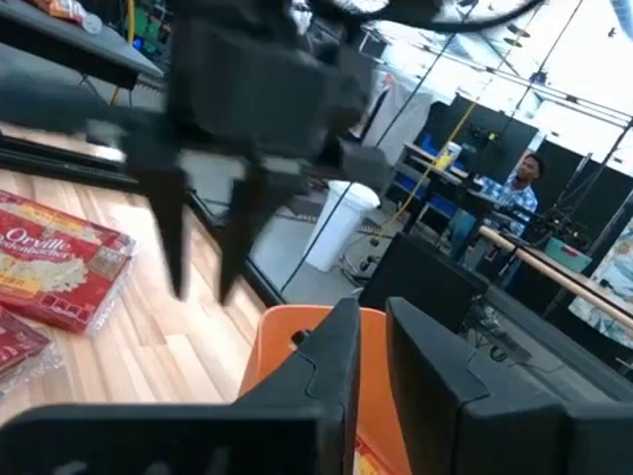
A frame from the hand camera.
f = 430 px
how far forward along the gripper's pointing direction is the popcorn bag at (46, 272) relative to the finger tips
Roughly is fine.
The popcorn bag at (46, 272): 28 cm.
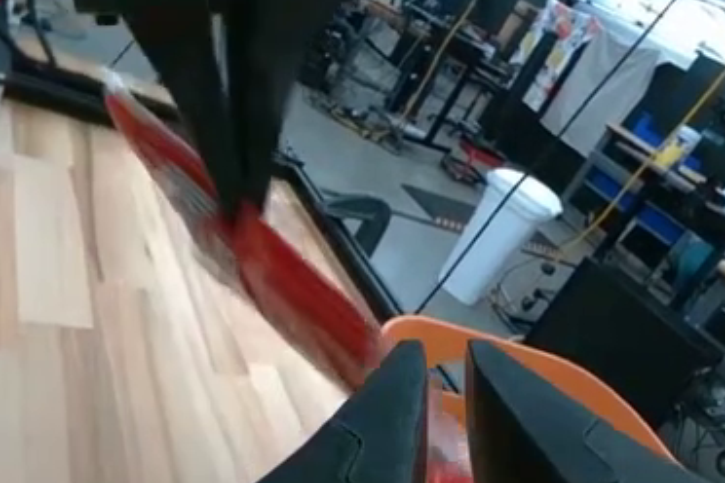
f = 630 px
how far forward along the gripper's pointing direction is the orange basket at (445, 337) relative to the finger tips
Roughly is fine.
The orange basket at (445, 337): 22 cm.
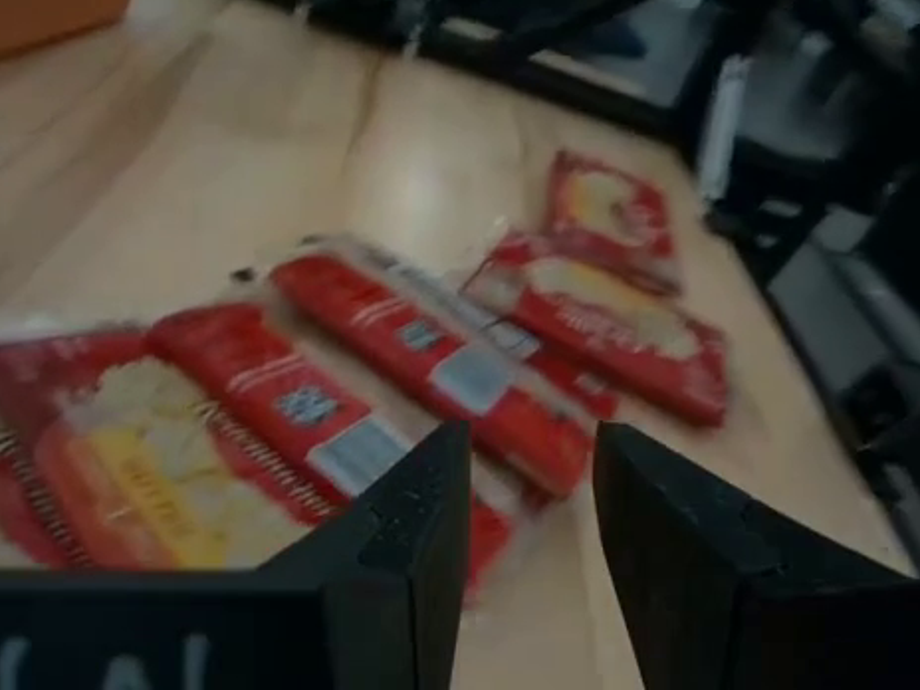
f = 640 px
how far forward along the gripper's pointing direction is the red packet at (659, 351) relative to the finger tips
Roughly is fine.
The red packet at (659, 351): 27 cm.
